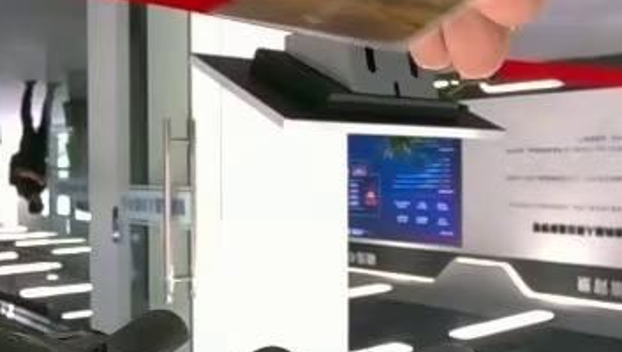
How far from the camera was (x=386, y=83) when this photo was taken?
1.254 metres

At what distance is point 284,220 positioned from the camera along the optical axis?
11.987 ft

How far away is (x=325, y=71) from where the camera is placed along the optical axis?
1252 millimetres

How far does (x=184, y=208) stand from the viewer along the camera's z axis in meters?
3.393

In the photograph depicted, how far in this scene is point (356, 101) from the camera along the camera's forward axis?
47.41 inches

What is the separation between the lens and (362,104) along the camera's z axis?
1.204 meters

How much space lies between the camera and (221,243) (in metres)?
3.433

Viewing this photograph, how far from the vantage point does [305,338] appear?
374.4 centimetres
